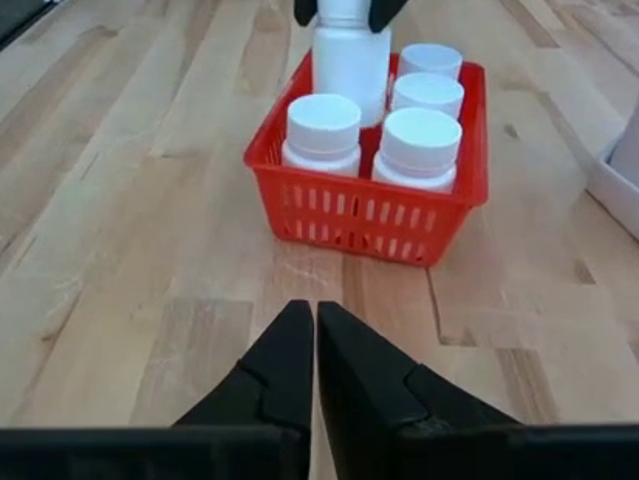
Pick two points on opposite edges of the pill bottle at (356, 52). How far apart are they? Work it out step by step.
True size ≈ 3.9 cm
Edges: (313, 52), (389, 52)
Size in pixels = 389 − 313 = 76 px
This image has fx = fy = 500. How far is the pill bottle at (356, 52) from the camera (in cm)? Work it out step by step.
Depth = focal length × true size ÷ size in pixels = 500 × 3.9 ÷ 76 = 25.7 cm
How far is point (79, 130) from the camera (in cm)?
37.0
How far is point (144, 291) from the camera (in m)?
0.254
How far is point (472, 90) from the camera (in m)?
0.285
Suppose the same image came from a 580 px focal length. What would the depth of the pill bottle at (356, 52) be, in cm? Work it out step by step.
Depth = focal length × true size ÷ size in pixels = 580 × 3.9 ÷ 76 = 29.8 cm
